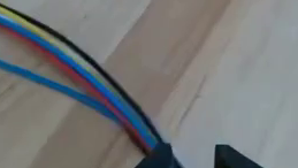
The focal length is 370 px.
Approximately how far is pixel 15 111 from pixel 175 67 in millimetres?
62

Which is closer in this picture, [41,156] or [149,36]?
[41,156]

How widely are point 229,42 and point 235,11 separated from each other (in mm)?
15

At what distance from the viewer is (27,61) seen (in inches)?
5.89

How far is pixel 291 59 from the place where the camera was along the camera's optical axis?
0.479 feet

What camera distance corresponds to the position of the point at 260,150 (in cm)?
13.0

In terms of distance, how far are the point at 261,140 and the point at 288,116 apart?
14 mm

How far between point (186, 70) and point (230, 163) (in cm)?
6.1

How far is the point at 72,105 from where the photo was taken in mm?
140

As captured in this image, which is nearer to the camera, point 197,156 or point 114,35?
point 197,156

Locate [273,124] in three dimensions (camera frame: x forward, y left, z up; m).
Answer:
(0.134, -0.045, -0.015)

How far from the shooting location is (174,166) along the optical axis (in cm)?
9.3

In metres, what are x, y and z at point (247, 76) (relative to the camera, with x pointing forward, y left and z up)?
(0.143, -0.038, 0.003)

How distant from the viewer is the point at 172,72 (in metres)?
0.145

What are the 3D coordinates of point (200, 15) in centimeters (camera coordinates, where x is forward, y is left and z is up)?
(15.7, -2.2, 2.8)

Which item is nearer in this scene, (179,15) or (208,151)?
(208,151)

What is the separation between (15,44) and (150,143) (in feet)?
0.228

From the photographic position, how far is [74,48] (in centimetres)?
15.1

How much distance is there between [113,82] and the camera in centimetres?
14.4

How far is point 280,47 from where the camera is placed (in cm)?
14.8

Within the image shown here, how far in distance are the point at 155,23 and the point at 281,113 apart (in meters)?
0.061
